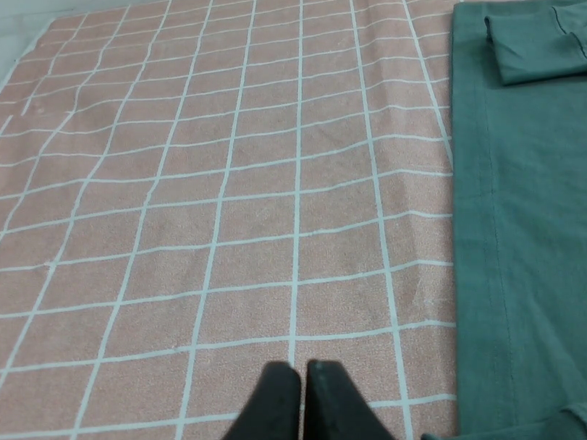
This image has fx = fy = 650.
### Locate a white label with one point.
no white label visible

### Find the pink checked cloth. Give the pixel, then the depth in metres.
<148, 214>, 0.404 meters

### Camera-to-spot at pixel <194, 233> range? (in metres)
0.382 meters

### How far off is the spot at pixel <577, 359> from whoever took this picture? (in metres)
0.268 meters

